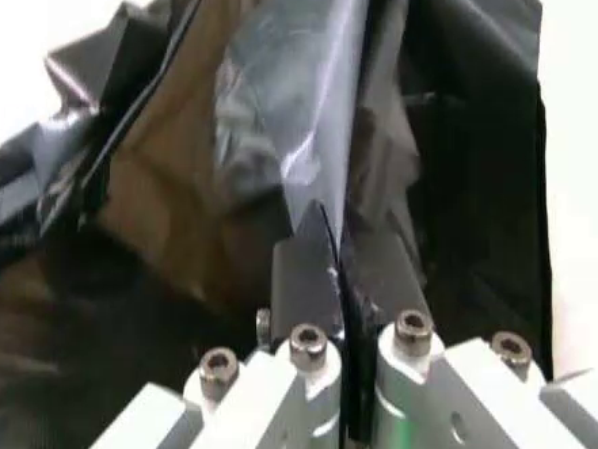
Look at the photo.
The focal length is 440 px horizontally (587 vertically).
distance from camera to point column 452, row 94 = 14 in
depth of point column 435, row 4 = 14 in
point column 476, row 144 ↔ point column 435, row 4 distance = 3 in
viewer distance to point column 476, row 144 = 14 in
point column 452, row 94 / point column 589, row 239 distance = 8 in
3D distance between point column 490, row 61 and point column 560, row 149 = 6 in
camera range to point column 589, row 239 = 17 in
